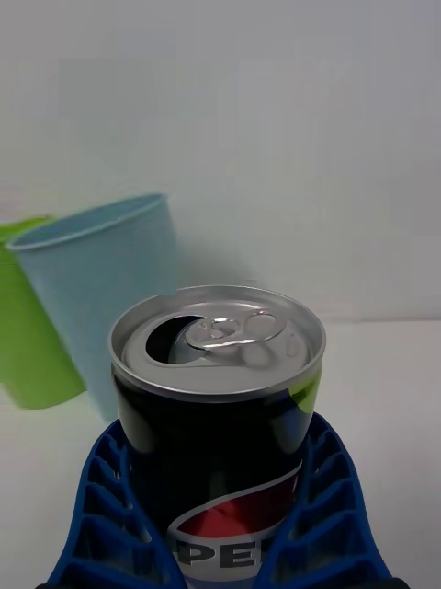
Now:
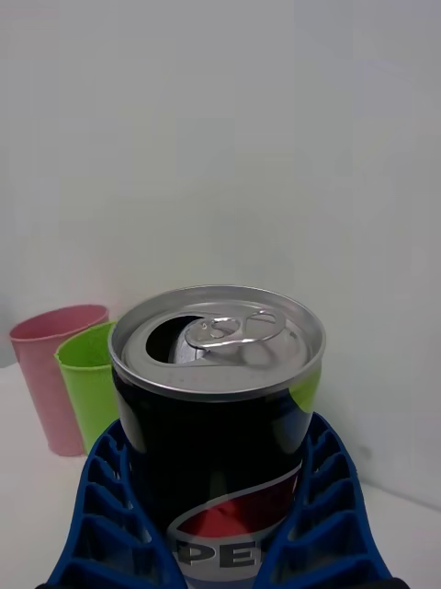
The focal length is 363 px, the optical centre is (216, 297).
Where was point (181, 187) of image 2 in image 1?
[29, 68]
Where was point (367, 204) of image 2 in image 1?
[212, 36]
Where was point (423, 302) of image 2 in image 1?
[278, 124]
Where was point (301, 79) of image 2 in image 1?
out of view
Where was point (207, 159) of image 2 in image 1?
[48, 26]
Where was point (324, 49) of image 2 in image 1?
out of view
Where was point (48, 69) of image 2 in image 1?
out of view
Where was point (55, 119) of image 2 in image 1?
out of view
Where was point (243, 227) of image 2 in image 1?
[104, 97]
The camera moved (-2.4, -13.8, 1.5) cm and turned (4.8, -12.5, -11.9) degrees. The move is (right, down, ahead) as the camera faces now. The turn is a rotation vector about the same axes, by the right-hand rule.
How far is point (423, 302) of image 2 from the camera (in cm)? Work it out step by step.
In image 1: (278, 124)
Lens distortion: small
Without the rotation = (278, 124) rotated by (-4.8, 12.5, 11.9) degrees = (393, 174)
Parallax in y = 174 - 302 = -128 px
Pixels from centre = 174 - 297 = -123 px
Depth = (focal length * move down - pixels from centre * move ahead) / parallax = (363 * (-13.8) - (-123) * 1.5) / (-128) = (-5009.4 - (-184.5)) / (-128) = -4824.9 / (-128) = 37.7 cm
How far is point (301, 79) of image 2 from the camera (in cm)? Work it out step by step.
In image 1: out of view, so can't triangulate
Estimated depth: about 38.3 cm
